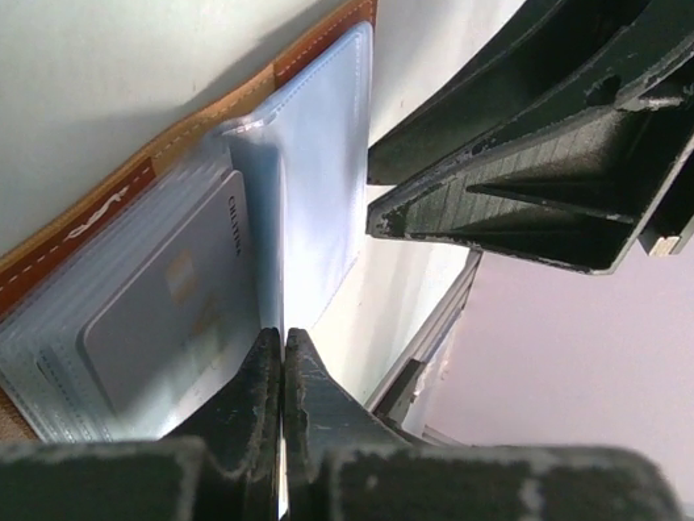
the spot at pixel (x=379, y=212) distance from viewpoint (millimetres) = 188
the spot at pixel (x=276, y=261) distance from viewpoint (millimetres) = 154
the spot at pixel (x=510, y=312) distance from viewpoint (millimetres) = 685
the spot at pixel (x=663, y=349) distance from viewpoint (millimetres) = 623
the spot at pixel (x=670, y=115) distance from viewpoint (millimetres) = 160
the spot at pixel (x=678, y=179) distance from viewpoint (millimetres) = 183
